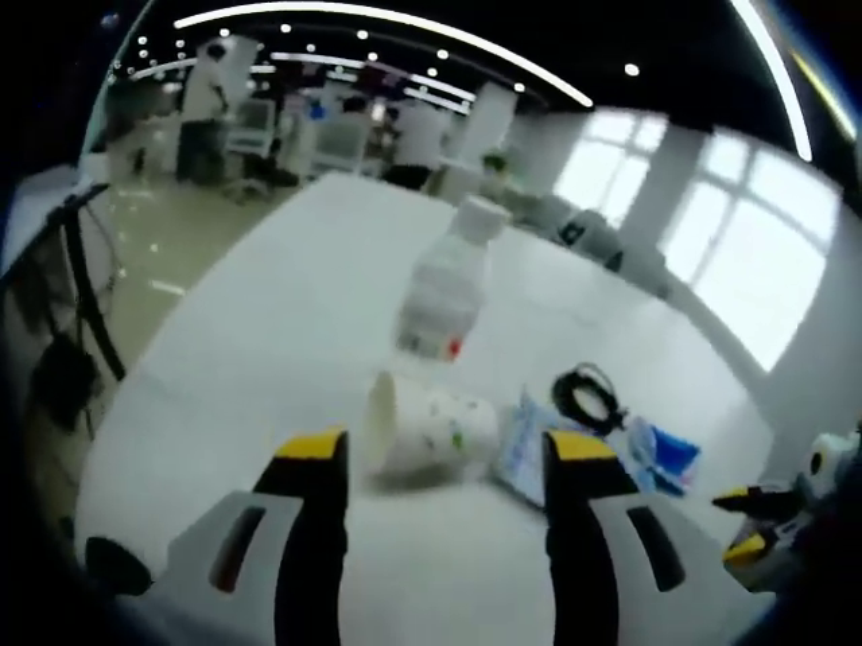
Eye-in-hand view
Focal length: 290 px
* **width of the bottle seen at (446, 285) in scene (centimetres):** 4.7
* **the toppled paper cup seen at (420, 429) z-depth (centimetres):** 16.3
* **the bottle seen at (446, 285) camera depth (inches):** 7.1
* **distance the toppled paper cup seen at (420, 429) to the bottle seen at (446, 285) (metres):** 0.091
